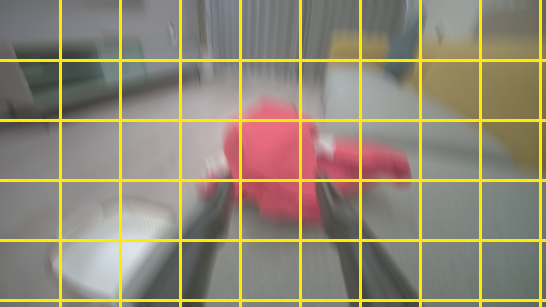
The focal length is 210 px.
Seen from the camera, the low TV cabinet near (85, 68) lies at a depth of 1.48 m.
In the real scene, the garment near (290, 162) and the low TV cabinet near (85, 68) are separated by 1.98 m, point to point.
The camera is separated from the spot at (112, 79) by 1.68 m.
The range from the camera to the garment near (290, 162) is 0.26 m.
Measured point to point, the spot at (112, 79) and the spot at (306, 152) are 2.08 m apart.
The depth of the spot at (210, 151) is 1.18 m.
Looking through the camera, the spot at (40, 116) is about 1.27 m away.
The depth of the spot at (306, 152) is 0.28 m.
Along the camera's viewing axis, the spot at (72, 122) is 1.42 m out.
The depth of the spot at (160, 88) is 2.38 m.
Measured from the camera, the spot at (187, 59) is 2.57 m away.
